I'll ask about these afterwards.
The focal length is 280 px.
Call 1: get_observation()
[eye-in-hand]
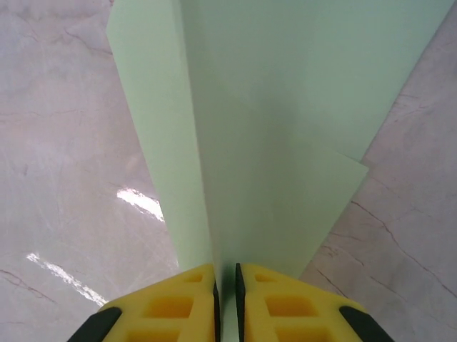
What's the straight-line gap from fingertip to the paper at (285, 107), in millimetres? 58
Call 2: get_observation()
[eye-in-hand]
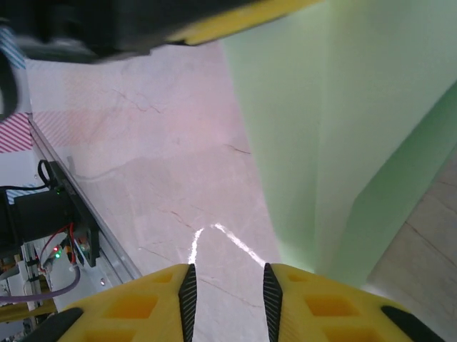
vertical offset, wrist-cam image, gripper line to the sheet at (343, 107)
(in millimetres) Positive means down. -51
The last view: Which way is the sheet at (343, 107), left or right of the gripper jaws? right
